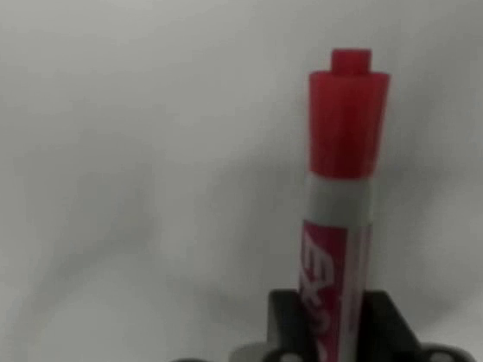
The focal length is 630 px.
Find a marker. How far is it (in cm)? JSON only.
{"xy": [347, 89], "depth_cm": 13.6}
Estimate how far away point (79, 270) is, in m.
0.191
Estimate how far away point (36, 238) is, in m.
0.186
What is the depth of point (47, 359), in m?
0.202
